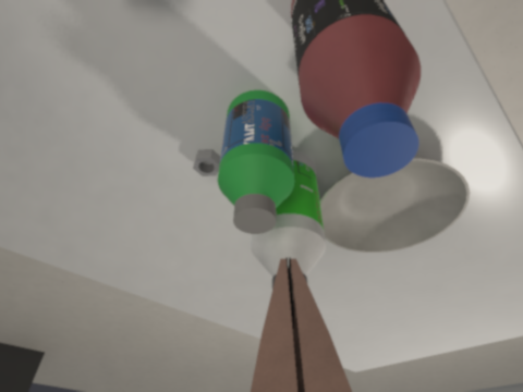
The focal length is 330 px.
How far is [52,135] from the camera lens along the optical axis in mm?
333

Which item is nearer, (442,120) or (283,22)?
(283,22)

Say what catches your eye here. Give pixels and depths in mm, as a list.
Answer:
- nut (204, 166): 354 mm
- bowl (393, 207): 402 mm
- bottle (256, 159): 235 mm

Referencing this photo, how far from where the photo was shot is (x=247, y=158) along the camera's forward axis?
235mm

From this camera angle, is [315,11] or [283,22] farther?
[283,22]

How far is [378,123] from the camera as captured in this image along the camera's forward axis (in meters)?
0.126

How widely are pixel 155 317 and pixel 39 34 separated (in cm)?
225.0

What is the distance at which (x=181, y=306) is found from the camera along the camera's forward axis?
63.6 cm

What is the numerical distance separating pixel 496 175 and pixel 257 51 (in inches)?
11.68

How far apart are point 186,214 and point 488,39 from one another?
903mm

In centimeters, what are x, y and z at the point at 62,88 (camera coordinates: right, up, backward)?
(-17.5, 9.4, -29.4)

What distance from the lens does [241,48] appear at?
0.265 m

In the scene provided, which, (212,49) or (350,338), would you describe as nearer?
(212,49)

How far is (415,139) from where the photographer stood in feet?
0.429

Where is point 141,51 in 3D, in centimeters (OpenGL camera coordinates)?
(-9.7, 11.6, -26.8)

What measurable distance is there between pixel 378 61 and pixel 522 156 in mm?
301

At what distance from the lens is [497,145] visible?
334 millimetres

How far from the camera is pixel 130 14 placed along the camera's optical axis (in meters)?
0.248
